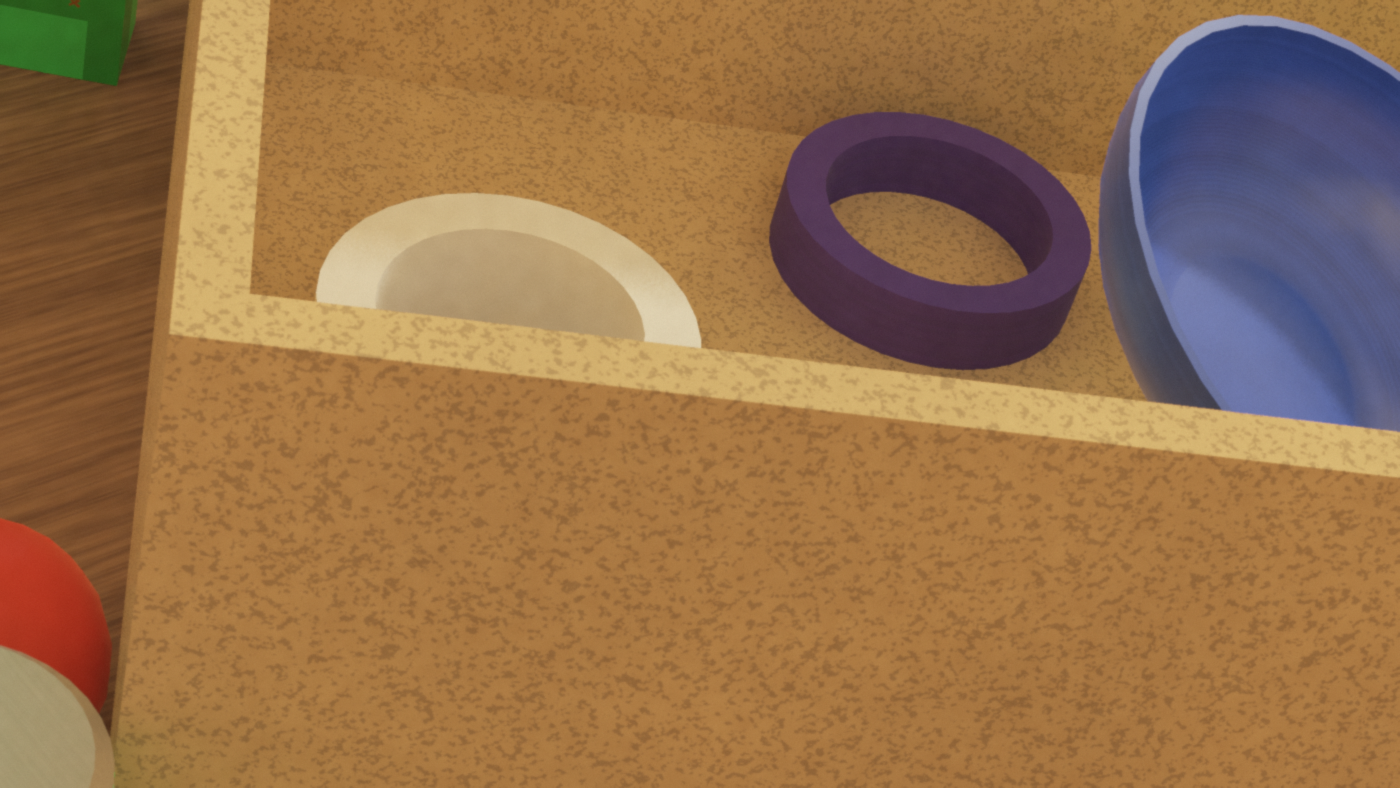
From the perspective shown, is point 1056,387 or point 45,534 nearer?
point 45,534

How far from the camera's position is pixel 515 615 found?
0.540 metres

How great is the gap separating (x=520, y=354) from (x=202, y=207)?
6.6 centimetres

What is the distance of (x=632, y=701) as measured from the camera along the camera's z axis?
560mm

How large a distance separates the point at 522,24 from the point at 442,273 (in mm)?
139

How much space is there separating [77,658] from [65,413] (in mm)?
146

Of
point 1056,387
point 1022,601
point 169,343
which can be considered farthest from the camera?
point 1056,387

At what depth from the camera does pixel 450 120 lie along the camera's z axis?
0.915 m

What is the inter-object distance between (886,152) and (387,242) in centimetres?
21.0

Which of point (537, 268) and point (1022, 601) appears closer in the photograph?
point (1022, 601)

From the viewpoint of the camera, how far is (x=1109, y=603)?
55.1cm

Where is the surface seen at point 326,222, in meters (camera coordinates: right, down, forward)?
(-0.116, -0.053, 0.862)

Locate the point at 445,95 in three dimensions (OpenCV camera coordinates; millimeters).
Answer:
(-85, -99, 924)

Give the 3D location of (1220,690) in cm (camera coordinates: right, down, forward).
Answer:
(10.7, 6.1, 57.1)

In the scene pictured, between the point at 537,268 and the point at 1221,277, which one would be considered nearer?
the point at 1221,277

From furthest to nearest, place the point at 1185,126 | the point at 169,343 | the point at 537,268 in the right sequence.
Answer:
the point at 537,268
the point at 1185,126
the point at 169,343

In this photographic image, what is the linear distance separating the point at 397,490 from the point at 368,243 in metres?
0.277

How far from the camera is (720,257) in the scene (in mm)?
893

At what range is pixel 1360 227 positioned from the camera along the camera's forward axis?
2.472 ft

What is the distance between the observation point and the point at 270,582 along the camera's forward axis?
52.9 centimetres

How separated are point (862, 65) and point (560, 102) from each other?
0.102 metres

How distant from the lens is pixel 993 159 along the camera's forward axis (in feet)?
3.035

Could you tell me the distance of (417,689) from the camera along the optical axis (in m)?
0.553
